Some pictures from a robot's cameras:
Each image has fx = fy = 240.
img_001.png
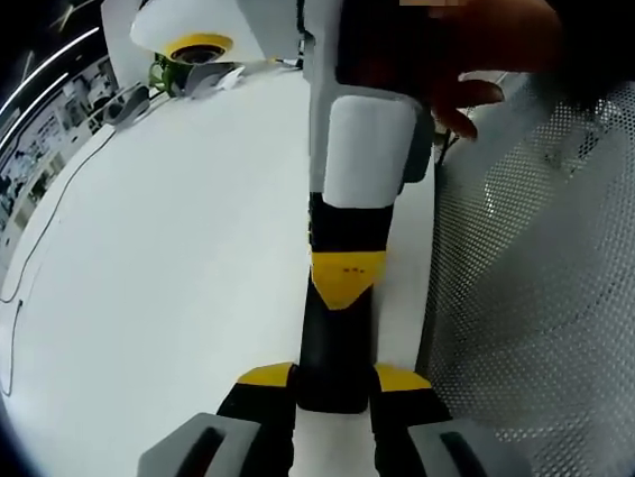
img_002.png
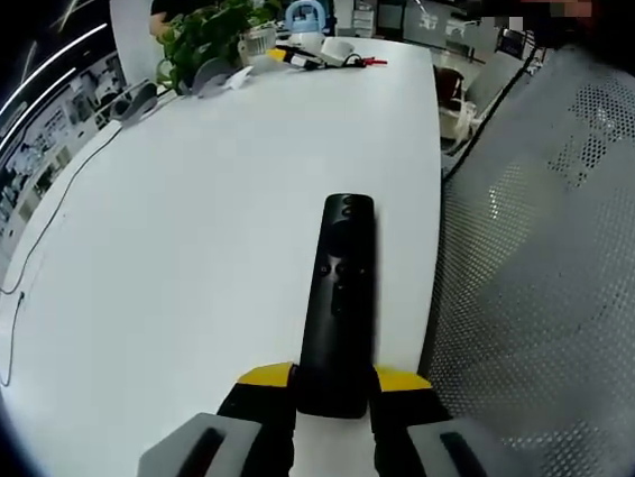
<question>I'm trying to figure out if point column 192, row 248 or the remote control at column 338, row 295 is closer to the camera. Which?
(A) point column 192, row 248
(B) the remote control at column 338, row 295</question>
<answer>(B)</answer>
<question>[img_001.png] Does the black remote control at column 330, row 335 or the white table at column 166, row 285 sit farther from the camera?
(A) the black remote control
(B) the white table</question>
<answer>(B)</answer>
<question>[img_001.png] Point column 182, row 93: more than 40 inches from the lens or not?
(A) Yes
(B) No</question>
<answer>(B)</answer>
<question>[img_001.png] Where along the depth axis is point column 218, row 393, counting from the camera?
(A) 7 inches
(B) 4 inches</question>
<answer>(B)</answer>
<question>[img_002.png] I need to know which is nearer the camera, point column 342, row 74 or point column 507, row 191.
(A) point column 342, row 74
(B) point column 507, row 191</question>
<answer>(B)</answer>
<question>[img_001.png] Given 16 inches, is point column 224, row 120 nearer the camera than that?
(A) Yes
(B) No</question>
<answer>(A)</answer>
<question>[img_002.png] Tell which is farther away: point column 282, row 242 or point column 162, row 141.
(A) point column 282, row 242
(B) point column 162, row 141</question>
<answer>(B)</answer>
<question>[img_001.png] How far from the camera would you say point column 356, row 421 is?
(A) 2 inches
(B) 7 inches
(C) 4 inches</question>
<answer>(C)</answer>
